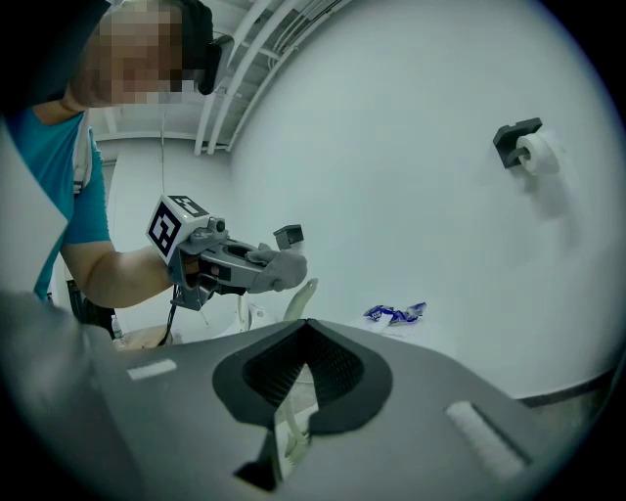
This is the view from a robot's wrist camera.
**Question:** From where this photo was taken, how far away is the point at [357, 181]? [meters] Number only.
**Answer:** 0.602

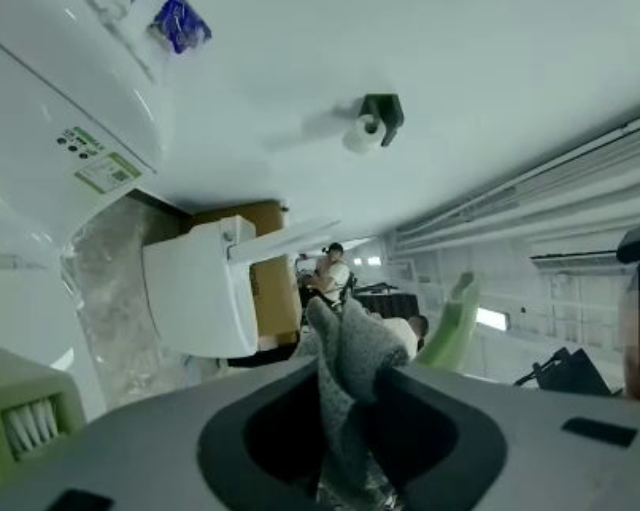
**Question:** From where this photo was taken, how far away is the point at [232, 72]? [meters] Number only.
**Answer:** 0.446

